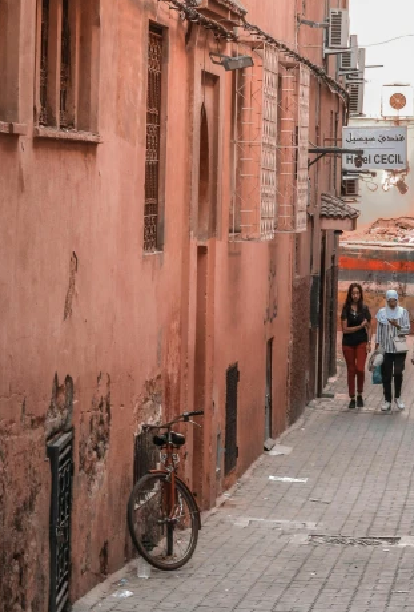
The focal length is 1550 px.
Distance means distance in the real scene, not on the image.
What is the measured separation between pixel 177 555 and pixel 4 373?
3.82 meters

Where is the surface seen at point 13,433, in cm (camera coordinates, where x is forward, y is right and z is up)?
(861, -107, -71)

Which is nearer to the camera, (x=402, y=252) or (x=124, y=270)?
(x=124, y=270)

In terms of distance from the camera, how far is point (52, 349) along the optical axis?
9380 millimetres

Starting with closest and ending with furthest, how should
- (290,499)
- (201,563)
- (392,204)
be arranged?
(201,563) < (290,499) < (392,204)

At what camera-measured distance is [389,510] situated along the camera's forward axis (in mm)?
15005

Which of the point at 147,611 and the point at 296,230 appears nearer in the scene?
the point at 147,611

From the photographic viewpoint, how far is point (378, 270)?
43.8m

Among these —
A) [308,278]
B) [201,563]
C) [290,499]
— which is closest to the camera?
[201,563]

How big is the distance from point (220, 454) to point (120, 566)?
4.40 metres

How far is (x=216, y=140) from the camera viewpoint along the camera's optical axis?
15.0m

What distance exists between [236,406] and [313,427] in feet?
17.4

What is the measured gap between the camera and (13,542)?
8704 mm

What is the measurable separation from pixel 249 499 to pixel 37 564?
6.79m

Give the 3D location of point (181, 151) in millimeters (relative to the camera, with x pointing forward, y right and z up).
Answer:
(13593, -222, 1362)

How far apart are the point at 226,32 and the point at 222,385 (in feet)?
12.0

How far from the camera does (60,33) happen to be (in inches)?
386

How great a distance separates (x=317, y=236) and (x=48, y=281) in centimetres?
1727

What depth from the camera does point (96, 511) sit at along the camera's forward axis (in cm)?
1060

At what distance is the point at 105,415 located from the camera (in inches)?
426

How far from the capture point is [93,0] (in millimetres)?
10254

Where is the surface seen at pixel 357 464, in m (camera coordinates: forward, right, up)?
(18.18, 1.76, -1.86)

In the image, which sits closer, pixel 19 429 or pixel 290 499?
pixel 19 429
